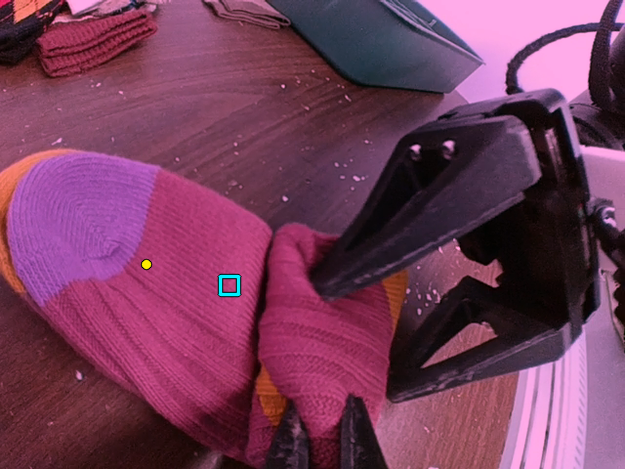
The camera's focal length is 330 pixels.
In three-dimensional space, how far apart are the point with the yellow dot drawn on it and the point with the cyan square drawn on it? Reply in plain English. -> Approximately 3.0 cm.
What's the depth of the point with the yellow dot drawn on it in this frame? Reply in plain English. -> The point with the yellow dot drawn on it sits about 9.9 cm away.
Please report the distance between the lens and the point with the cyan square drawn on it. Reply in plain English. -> Its depth is about 10.2 cm.
